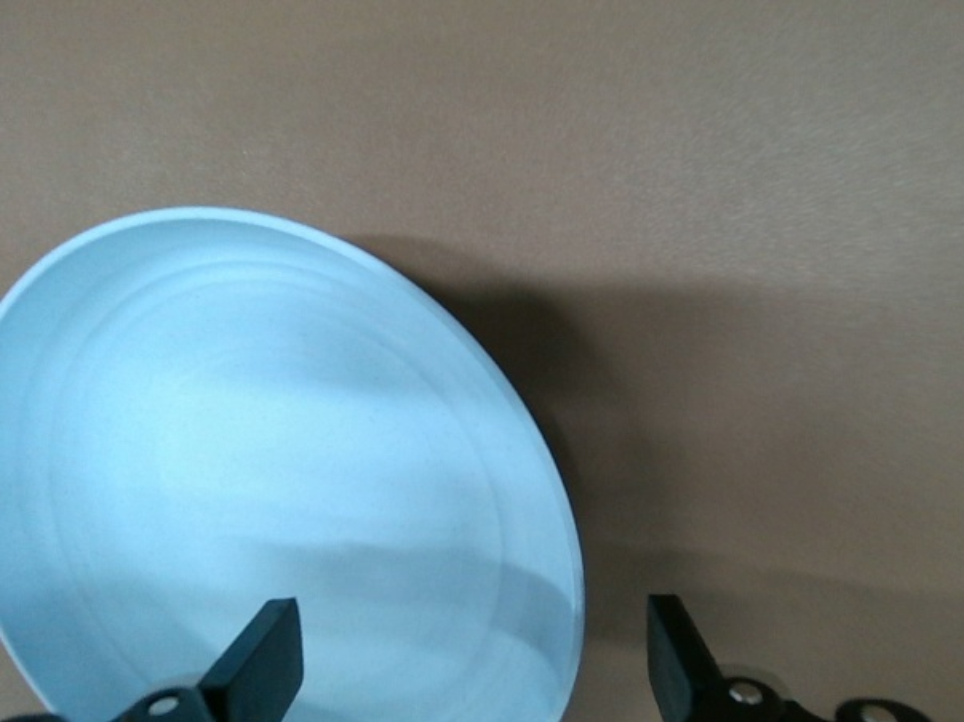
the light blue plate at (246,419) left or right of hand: left
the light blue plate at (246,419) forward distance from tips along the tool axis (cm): 3.7
